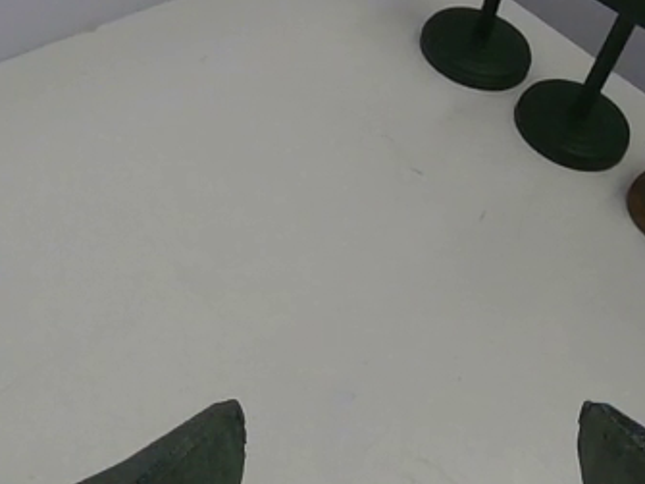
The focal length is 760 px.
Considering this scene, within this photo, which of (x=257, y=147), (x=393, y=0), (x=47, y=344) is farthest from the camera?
(x=393, y=0)

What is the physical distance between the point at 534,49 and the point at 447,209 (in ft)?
0.889

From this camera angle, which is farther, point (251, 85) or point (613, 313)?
point (251, 85)

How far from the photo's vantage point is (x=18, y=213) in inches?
22.02

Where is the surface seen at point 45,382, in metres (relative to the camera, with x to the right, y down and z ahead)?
(-0.168, 0.087, 0.477)

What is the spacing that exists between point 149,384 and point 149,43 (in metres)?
0.336

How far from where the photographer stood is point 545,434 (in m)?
0.496

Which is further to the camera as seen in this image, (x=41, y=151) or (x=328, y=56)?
(x=328, y=56)

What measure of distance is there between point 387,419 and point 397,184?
0.714ft

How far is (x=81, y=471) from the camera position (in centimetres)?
44.4

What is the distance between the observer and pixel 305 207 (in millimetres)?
601

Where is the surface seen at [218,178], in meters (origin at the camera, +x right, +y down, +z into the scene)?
(-0.078, -0.047, 0.608)

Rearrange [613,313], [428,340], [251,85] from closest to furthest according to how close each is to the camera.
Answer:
[428,340]
[613,313]
[251,85]

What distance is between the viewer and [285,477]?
1.494 feet

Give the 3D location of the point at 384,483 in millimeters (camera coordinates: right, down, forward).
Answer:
(38, 151, 461)

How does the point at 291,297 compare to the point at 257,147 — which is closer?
the point at 291,297

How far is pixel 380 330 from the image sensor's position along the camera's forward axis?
1.755ft

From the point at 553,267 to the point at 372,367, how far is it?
0.612 feet

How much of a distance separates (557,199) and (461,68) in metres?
0.165

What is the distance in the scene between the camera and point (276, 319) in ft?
1.738

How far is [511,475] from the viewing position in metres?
0.473

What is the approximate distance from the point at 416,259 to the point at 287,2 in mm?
322

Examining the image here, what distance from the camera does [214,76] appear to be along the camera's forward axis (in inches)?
26.90
